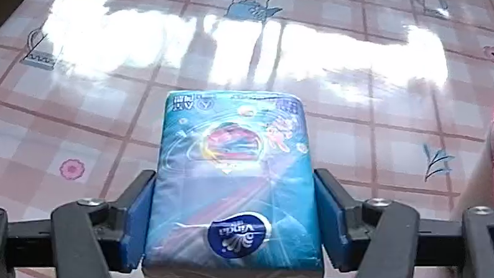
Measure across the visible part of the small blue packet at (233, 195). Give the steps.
True size ≈ 4.8 cm
Opposite edges: (153, 195), (313, 195)
Apparent size = 313 − 153 = 160 px
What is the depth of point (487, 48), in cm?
49.9
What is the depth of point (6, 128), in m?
0.351
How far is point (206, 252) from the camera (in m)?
0.120
